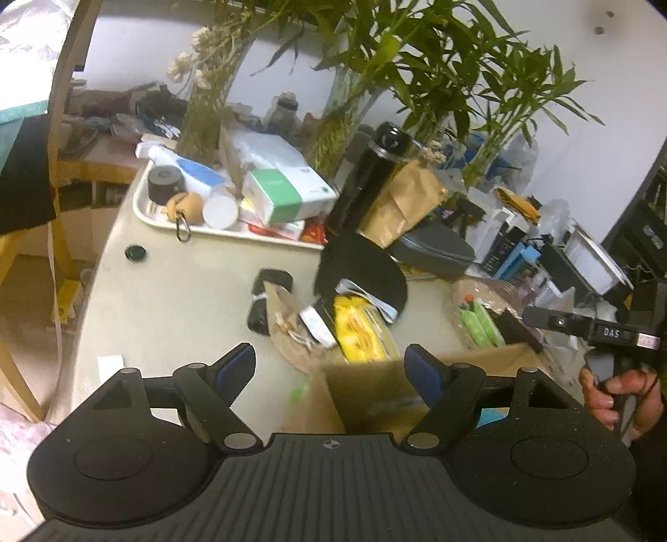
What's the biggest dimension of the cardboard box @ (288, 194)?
5.7 inches.
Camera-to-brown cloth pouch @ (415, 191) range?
22.0 inches.
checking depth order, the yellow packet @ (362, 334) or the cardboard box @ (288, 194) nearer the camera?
The yellow packet.
